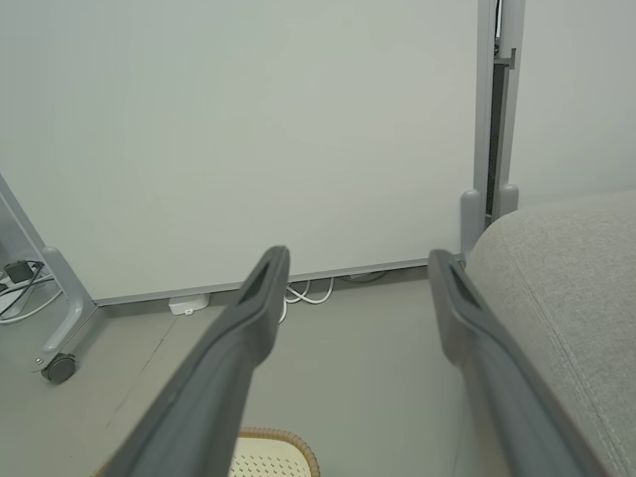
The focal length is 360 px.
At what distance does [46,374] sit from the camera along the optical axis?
808 mm

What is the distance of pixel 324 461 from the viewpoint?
1.832 feet

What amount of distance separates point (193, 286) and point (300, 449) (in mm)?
570

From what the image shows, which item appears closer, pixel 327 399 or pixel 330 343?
pixel 327 399

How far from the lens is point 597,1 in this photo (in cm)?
51.3

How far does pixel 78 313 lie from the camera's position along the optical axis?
2.987 ft

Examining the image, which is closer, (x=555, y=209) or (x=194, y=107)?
(x=555, y=209)

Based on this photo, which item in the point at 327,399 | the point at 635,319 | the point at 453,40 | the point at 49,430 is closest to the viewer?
the point at 635,319

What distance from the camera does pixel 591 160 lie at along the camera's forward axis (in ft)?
2.14

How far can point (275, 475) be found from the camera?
0.48 metres

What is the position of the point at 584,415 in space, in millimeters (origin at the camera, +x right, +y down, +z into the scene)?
(183, 122, 218)

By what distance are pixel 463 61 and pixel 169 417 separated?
27.11 inches

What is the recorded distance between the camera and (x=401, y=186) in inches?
28.51

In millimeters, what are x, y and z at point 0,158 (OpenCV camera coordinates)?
(-637, -161, 763)

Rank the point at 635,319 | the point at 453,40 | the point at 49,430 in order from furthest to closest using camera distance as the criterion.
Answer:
the point at 49,430 > the point at 453,40 > the point at 635,319

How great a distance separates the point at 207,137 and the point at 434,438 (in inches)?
26.39

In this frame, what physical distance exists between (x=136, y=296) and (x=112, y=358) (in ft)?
0.50

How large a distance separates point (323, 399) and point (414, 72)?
0.61 m

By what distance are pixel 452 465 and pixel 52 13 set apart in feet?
3.17

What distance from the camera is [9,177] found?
2.572 feet

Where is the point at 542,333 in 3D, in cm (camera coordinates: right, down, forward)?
(19.4, 8.2, 28.3)

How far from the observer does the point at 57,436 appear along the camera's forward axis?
715mm

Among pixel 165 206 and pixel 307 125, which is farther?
pixel 165 206
